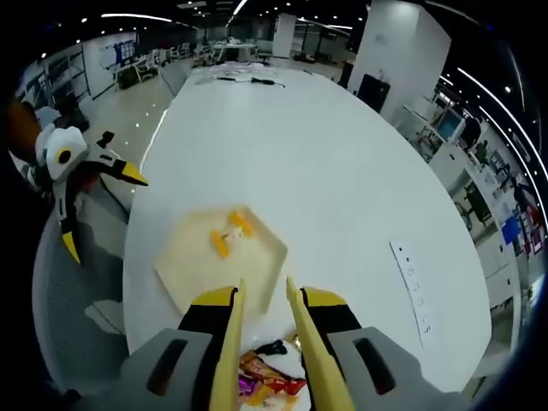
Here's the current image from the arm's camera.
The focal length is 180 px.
Operator: Judge whether the flat white strip at [413, 287] lies more than 20 cm away from the camera. Return a boolean.
Robot: true
Operator: Let me know the depth of point [223, 180].
Robot: Point [223, 180] sits about 40.2 cm away.
Operator: Which is nearer in depth, point [294, 348] or point [312, 157]?
Robot: Point [294, 348] is nearer the lens.
Operator: Okay, point [128, 207] versus point [194, 125]: which one's closer to the camera?
Robot: Point [128, 207] sits closer.
Operator: Please compute the straight-line distance between point [312, 157] and the flat white strip at [413, 287].
Robot: I'd say 44.2 cm.
